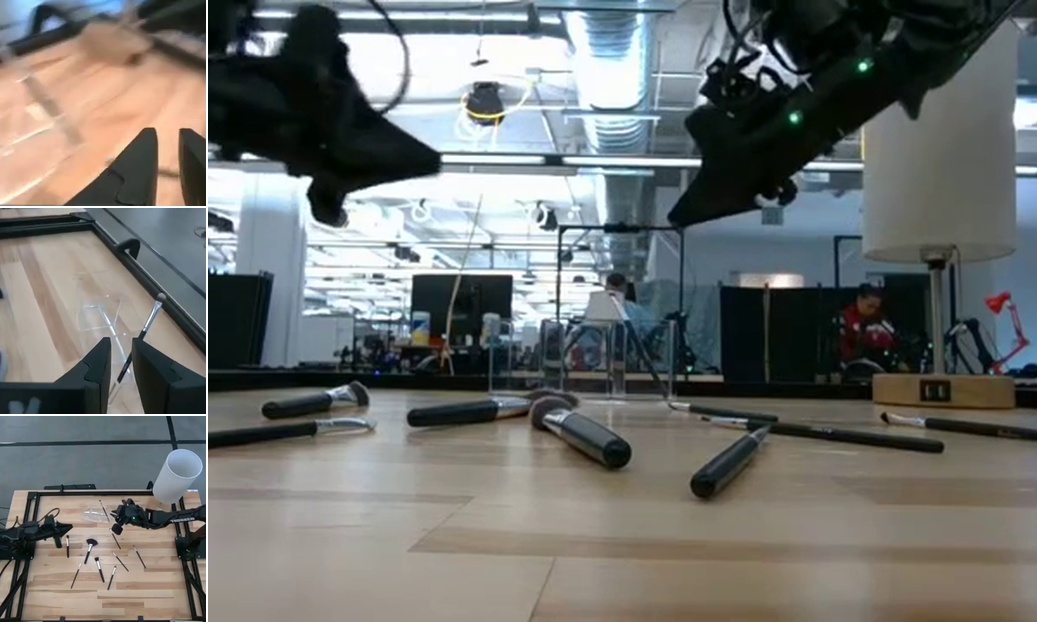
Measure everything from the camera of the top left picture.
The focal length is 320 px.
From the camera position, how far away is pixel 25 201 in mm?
312

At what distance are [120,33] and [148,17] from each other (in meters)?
0.369

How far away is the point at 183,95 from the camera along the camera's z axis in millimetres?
574

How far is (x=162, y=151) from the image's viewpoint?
42.1 cm

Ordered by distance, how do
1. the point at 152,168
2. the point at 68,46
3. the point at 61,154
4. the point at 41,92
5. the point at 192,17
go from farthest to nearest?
the point at 68,46 → the point at 41,92 → the point at 61,154 → the point at 192,17 → the point at 152,168

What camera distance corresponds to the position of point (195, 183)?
0.273 feet

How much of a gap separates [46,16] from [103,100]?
0.278 meters

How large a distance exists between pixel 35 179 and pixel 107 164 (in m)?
0.084

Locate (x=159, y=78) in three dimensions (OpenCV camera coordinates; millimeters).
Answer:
(111, -48, 610)

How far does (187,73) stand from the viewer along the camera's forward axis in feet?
2.176

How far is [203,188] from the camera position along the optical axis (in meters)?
0.077

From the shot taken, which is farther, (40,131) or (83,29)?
(83,29)

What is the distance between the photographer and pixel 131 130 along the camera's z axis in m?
0.445

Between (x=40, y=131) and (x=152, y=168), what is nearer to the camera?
(x=152, y=168)

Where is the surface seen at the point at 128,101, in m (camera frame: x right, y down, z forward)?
(0.042, -0.003, 0.511)

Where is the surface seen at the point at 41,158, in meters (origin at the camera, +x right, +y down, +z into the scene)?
(-0.066, 0.061, 0.362)

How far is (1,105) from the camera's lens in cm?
42.6

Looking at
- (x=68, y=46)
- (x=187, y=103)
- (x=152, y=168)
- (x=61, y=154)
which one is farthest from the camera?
(x=68, y=46)

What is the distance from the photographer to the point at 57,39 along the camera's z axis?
0.631m

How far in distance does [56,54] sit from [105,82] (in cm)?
11.3

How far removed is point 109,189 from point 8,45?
51.5cm

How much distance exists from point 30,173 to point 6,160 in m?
0.030

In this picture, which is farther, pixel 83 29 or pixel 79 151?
pixel 83 29
